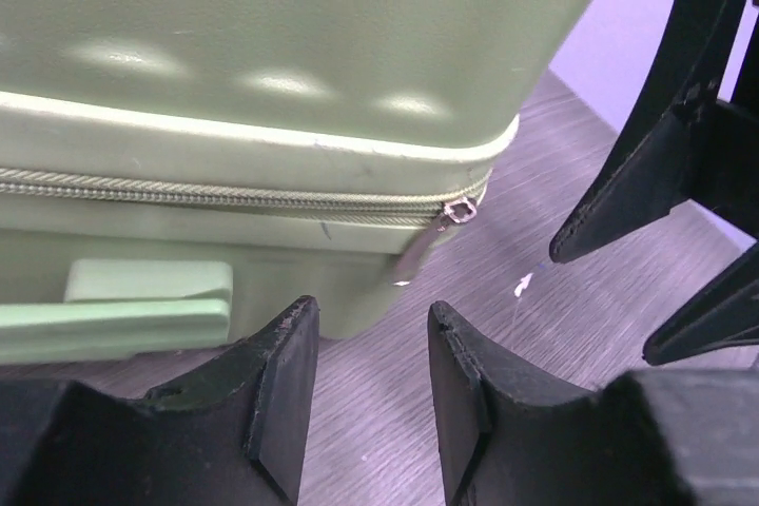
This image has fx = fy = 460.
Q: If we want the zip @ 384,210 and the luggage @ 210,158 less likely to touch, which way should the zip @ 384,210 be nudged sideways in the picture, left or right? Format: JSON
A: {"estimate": "right"}
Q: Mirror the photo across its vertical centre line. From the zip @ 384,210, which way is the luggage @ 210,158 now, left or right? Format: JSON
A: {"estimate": "right"}
